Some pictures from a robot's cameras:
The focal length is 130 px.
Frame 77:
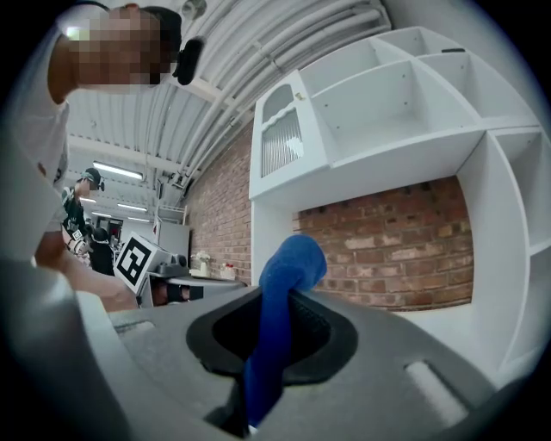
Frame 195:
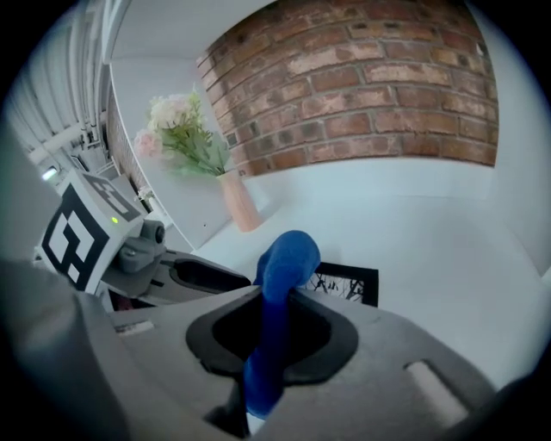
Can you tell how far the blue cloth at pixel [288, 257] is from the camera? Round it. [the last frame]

It's about 11cm away.

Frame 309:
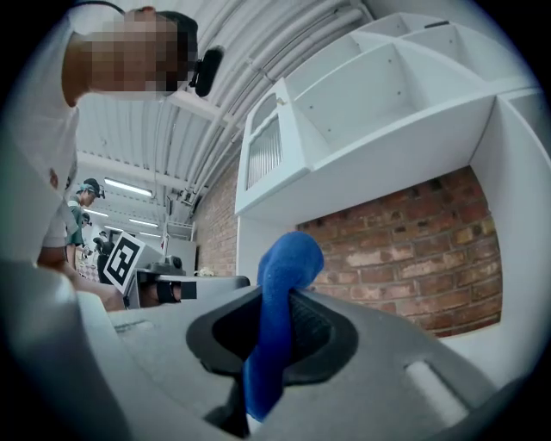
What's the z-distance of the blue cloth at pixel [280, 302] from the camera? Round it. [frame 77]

Maybe 9cm.

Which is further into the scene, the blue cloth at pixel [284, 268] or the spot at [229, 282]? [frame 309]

The farther one is the spot at [229, 282].

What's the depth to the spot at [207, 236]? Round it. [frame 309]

Roughly 187cm from the viewpoint.

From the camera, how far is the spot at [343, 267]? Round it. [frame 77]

I'd estimate 50cm.

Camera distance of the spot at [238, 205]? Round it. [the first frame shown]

116cm or so.

